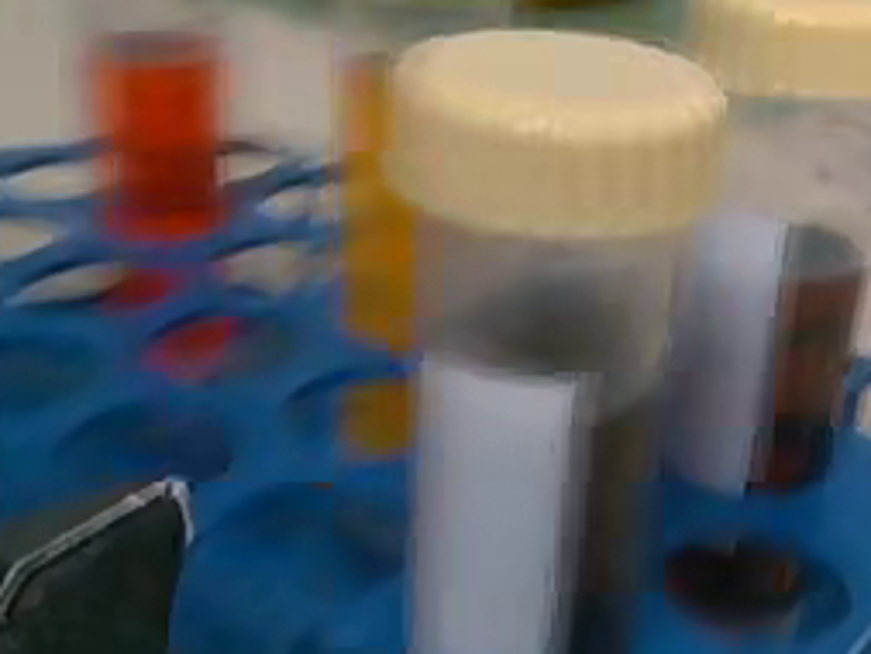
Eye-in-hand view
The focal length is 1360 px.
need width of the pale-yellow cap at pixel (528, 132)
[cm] 3.3 cm
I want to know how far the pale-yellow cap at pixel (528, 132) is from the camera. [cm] Around 12.6 cm.
